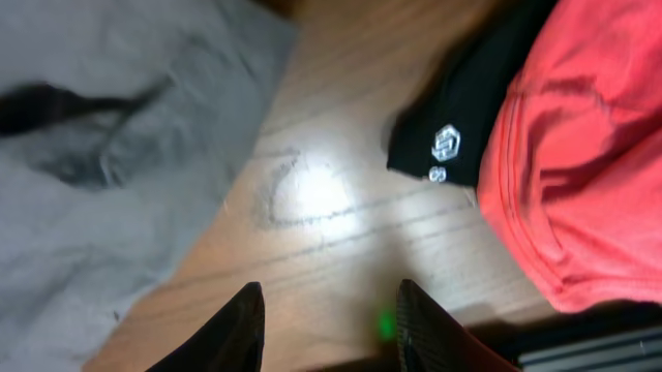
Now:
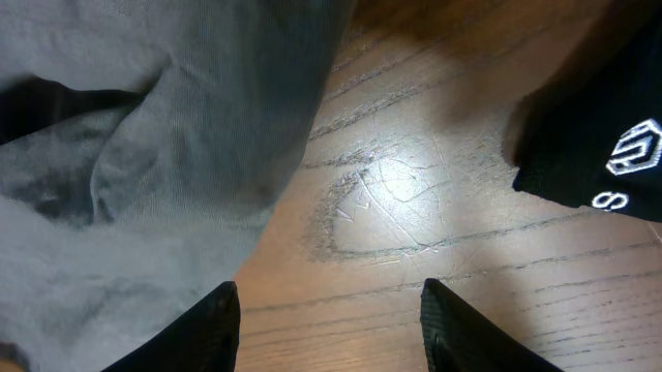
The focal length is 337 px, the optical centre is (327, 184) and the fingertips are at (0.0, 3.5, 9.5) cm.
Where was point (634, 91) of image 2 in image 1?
[442, 111]
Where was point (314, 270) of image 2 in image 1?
[257, 237]
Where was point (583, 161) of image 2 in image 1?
[419, 149]
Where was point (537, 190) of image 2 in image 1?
[400, 170]
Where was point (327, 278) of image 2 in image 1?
[267, 243]
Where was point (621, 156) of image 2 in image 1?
[441, 149]
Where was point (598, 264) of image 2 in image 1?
[441, 220]
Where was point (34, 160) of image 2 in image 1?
[55, 145]
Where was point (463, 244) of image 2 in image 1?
[362, 211]
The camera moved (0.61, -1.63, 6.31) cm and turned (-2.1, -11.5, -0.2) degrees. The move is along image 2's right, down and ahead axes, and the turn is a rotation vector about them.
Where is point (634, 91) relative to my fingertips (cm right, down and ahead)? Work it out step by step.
Same point in image 1: (442, 111)
Lens distortion: small
With the camera's turn undone = (442, 111) rotated by (2.1, 11.5, 0.2) degrees = (526, 91)
Disparity in x = 526 - 634 = -108 px
Pixels from centre = 526 - 327 = 199 px
Depth = (focal length · move right - pixels from centre · move ahead) / disparity = (337 · 0.61 - 199 · 6.31) / (-108) = (205.57 - 1255.69) / (-108) = -1050.12 / (-108) = 9.7 cm
Right of the camera = (x - centre x) · depth / focal length = (634 - 327) · 9.7 / 337 = 8.8 cm
Down from the camera = (y - centre y) · depth / focal length = (91 - 184) · 9.7 / 337 = -2.7 cm
Offset = (right, down, depth) - fingertips = (8.8, -2.7, 9.7) - (0.0, 3.5, 9.5) = (8.8, -6.2, 0.2) cm
Between the fingers? no
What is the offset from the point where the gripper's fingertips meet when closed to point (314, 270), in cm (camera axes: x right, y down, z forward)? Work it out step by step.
Same point in image 1: (257, 237)
Lens distortion: small
With the camera's turn undone = (257, 237) rotated by (2.1, 11.5, 0.2) degrees = (326, 223)
Disparity in y = 223 - 270 = -47 px
Pixels from centre = 223 - 184 = 39 px
Depth = (focal length · move down - pixels from centre · move ahead) / disparity = (337 · (-1.63) - 39 · 6.31) / (-47) = (-549.31 - 246.09) / (-47) = -795.4 / (-47) = 16.9 cm
Right of the camera = (x - centre x) · depth / focal length = (314 - 327) · 16.9 / 337 = -0.7 cm
Down from the camera = (y - centre y) · depth / focal length = (270 - 184) · 16.9 / 337 = 4.3 cm
Offset = (right, down, depth) - fingertips = (-0.7, 4.3, 16.9) - (0.0, 3.5, 9.5) = (-0.7, 0.8, 7.4) cm
Between the fingers? no
